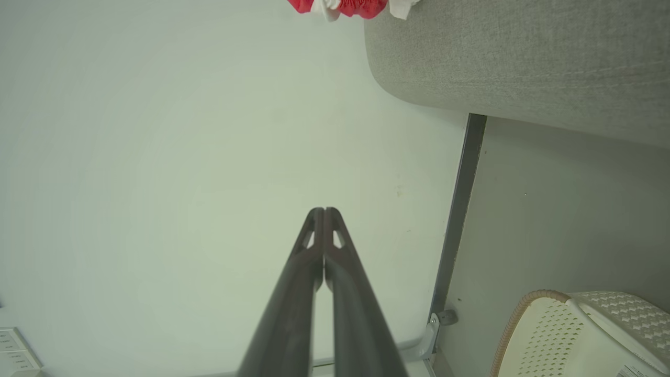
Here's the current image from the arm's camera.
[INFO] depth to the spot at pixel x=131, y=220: 58.3 cm
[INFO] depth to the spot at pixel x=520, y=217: 56.5 cm
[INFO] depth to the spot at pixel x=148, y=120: 50.2 cm
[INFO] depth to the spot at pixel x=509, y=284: 60.8 cm
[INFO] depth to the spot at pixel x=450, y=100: 27.8 cm
